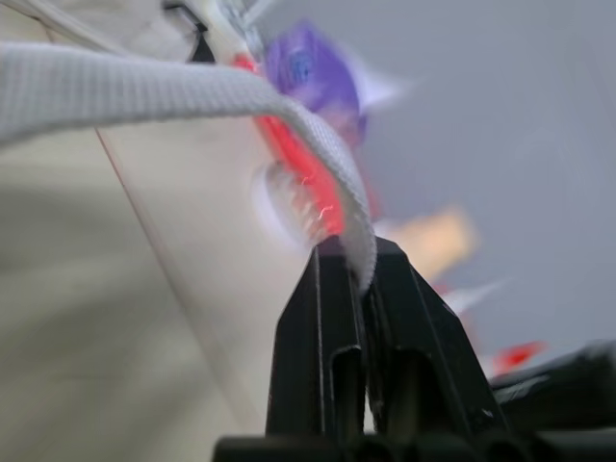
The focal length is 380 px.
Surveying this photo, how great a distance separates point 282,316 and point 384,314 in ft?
0.06

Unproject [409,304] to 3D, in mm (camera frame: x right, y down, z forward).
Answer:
(17, 13, 65)

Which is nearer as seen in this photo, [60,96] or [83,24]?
[60,96]

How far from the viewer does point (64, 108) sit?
64 mm

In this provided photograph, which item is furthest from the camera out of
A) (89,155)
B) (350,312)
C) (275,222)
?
(275,222)

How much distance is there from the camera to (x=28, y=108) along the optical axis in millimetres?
62

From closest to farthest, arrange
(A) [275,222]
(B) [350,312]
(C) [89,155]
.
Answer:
(B) [350,312] → (C) [89,155] → (A) [275,222]

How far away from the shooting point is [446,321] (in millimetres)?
65

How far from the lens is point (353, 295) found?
2.61 inches

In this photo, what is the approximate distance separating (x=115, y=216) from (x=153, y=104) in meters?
0.15

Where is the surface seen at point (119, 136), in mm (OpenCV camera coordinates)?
(-117, -60, 232)

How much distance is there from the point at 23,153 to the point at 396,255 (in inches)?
7.22

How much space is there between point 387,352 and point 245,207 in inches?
10.65

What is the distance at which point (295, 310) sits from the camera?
66 millimetres

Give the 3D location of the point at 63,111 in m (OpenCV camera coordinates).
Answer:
(-0.042, -0.021, 0.064)

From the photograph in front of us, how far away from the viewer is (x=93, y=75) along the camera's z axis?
6.9cm

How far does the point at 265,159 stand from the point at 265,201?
7.5 centimetres

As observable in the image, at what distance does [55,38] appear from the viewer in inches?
8.19

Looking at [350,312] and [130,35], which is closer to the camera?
[350,312]

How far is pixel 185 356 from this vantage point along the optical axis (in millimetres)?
190

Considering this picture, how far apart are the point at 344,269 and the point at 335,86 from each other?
38.0 cm

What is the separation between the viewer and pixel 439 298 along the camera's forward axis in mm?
67

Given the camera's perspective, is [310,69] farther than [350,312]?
Yes
